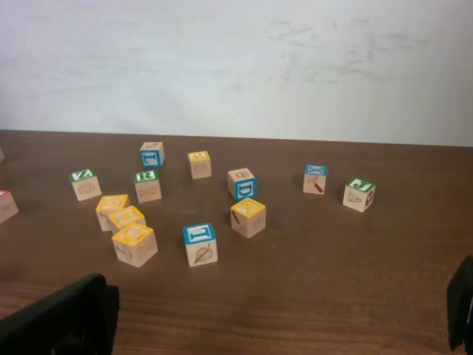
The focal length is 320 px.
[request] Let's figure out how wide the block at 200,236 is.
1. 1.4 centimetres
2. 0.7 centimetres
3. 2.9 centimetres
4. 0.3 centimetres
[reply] 3
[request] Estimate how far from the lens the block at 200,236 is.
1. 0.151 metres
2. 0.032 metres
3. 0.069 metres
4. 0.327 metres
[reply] 4
